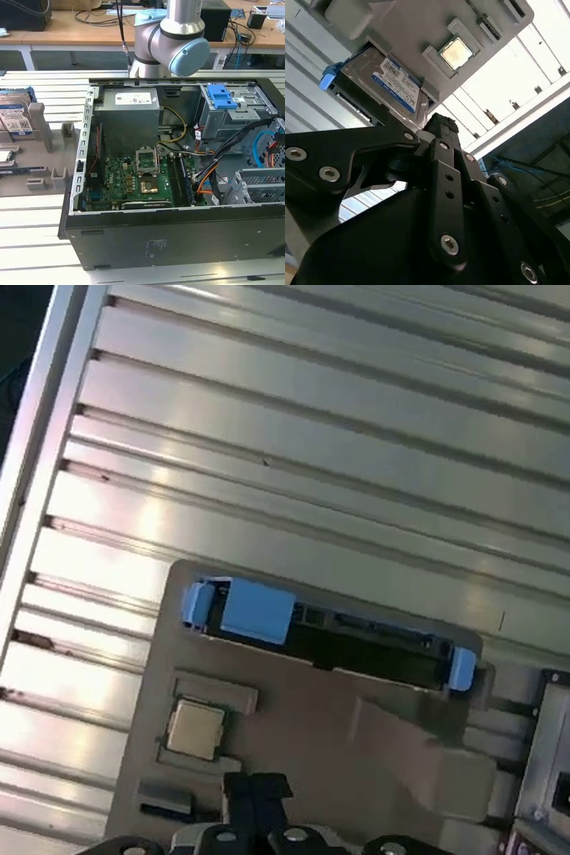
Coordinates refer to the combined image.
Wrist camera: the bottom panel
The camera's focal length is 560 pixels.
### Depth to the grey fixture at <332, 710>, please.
It's roughly 37.3cm from the lens.

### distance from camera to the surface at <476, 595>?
The depth is 40.1cm.

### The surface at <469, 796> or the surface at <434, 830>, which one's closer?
The surface at <469, 796> is the nearer one.

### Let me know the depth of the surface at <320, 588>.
About 38.5cm.

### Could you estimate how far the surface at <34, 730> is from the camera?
The camera is 35.0cm from the surface at <34, 730>.

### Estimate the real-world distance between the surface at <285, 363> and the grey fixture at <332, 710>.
The distance is about 24.0cm.

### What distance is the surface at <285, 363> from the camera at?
Its depth is about 39.3cm.

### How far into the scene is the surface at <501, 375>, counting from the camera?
Around 41.5cm.

